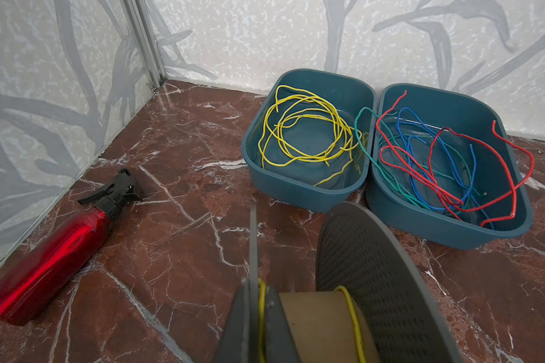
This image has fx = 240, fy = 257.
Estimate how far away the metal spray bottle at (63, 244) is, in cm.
25.6
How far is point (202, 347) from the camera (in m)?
0.241
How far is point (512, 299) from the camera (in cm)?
26.5
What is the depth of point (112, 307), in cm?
26.4
